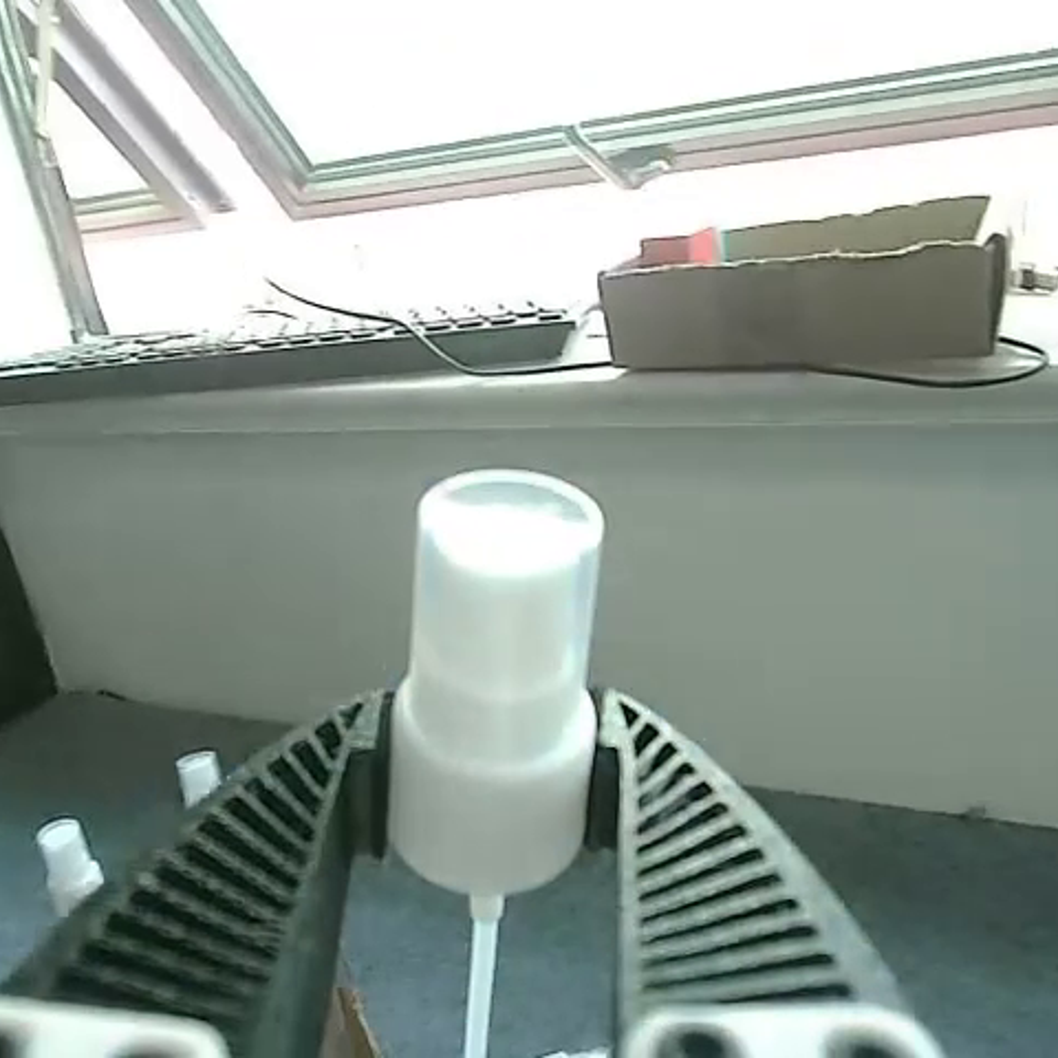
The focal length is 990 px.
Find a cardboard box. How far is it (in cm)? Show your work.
Position in the image: (893, 285)
Endpoints: (601, 308), (1008, 273)
Size in pixels = sqrt((1008 - 601)^2 + (308 - 273)^2) = 409 px
Actual size ≈ 17.7 cm
Distance from the camera = focal length * actual size / size in pixels = 990 * 17.7 / 409 = 42.8 cm
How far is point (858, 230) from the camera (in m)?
0.505
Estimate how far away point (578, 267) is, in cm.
94.5
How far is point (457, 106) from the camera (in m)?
0.907
